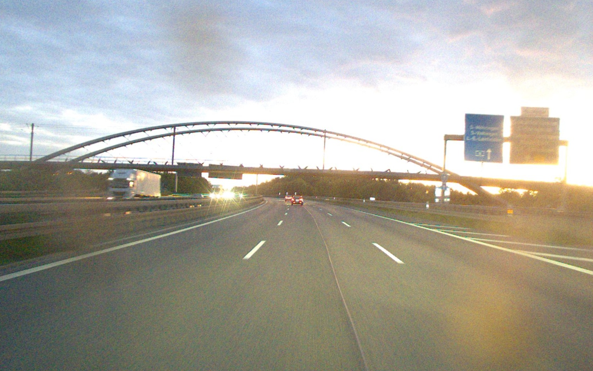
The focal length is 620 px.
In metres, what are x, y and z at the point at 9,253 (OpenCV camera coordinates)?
(-6.65, 1.51, 14.90)

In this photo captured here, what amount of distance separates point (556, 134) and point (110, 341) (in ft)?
207

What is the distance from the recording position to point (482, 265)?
14.0m

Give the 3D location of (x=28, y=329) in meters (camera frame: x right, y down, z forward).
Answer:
(-3.04, 1.57, 7.29)

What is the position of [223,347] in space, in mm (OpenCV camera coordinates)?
(-745, 1580, 6429)

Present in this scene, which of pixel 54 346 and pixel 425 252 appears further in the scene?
pixel 425 252

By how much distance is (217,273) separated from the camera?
1240 cm

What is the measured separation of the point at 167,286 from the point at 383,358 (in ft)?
18.4

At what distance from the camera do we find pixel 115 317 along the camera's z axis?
26.3 ft

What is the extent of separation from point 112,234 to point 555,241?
52.4 ft

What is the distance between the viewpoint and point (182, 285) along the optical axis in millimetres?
10687

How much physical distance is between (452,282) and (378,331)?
4.60m

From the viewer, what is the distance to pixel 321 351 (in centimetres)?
617

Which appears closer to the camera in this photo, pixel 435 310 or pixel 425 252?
pixel 435 310

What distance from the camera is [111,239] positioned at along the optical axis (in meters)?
21.4

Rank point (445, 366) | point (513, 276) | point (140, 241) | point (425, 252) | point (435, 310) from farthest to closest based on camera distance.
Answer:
point (140, 241)
point (425, 252)
point (513, 276)
point (435, 310)
point (445, 366)

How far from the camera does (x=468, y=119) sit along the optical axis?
63.1 metres

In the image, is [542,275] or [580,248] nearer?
[542,275]

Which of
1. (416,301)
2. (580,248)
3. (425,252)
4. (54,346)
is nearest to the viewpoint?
(54,346)

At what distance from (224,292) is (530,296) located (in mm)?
4848

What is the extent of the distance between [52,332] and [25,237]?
842cm

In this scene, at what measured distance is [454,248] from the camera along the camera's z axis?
61.0 feet

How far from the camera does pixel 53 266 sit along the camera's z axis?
44.1 ft
